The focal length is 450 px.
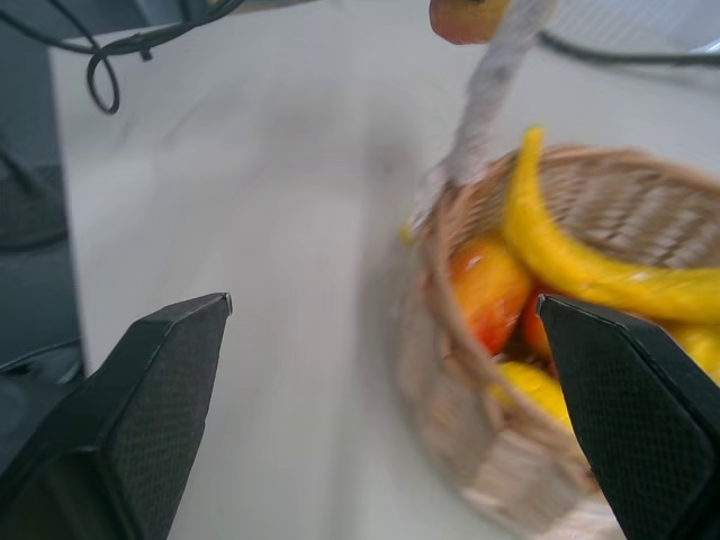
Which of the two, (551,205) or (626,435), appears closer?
(626,435)

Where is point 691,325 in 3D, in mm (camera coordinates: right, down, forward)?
(174, 29, 229)

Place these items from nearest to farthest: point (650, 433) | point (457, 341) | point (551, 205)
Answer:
point (650, 433) < point (457, 341) < point (551, 205)

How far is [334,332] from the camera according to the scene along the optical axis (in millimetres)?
281

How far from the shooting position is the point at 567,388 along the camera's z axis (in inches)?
3.48

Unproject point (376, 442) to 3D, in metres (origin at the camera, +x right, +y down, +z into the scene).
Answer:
(0.011, 0.092, 0.236)

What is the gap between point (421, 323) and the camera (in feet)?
0.657

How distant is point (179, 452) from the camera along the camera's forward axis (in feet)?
0.235

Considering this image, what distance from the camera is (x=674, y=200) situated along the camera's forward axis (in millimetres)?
256

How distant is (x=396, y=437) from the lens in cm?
23.8

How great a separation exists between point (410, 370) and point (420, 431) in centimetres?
3.8

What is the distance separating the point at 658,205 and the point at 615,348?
0.785 feet

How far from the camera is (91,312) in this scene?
0.933 ft

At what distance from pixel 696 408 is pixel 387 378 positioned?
0.690 ft

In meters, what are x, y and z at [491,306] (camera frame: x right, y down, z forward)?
(0.073, 0.020, 0.240)

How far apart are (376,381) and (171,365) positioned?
201 millimetres

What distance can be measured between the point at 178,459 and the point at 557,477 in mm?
151

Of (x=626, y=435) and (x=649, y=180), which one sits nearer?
(x=626, y=435)

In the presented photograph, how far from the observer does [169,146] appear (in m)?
0.399

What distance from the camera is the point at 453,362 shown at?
0.574 ft

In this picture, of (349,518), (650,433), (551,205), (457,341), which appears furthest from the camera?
(551,205)

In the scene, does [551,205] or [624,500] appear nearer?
[624,500]

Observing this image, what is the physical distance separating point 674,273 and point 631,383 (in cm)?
20.5
